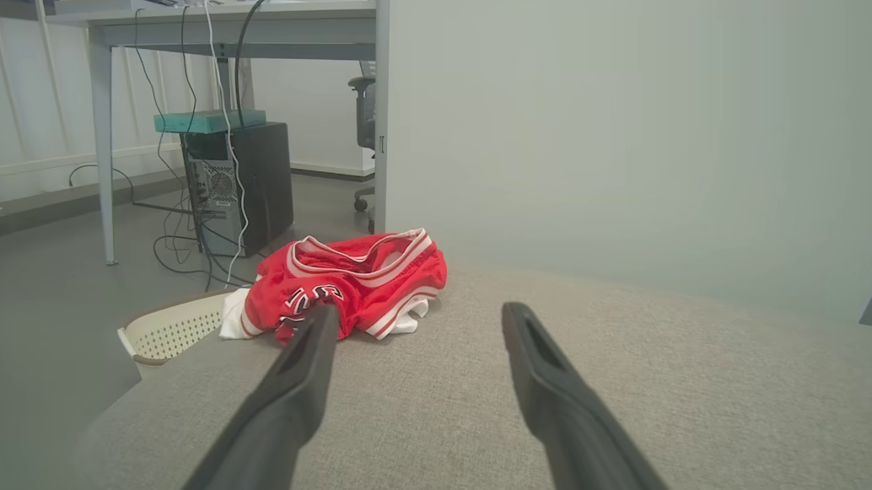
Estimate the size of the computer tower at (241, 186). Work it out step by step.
Physical size ~ 44.2 cm
Edge pixels: (233, 130), (251, 255)
Size in the image = sqrt((251 - 233)**2 + (255 - 130)**2) = 126 px
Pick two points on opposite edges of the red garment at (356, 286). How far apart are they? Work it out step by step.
Physical size ~ 19.2 cm
Edge pixels: (248, 294), (445, 281)
Size in the image = sqrt((445 - 248)**2 + (294 - 281)**2) = 197 px
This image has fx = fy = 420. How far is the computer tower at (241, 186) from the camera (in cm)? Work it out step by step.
Distance from the camera = focal length * physical size / size in the image = 420 * 44.2 / 126 = 147.3 cm
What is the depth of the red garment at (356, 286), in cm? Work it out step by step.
Distance from the camera = focal length * physical size / size in the image = 420 * 19.2 / 197 = 40.9 cm
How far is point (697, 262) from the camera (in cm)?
79.1
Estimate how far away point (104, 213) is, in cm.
135.8
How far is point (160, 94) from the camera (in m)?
2.346
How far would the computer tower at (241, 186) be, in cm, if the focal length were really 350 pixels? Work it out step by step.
Distance from the camera = focal length * physical size / size in the image = 350 * 44.2 / 126 = 122.8 cm
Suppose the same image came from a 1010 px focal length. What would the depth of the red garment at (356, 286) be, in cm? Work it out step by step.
Distance from the camera = focal length * physical size / size in the image = 1010 * 19.2 / 197 = 98.4 cm
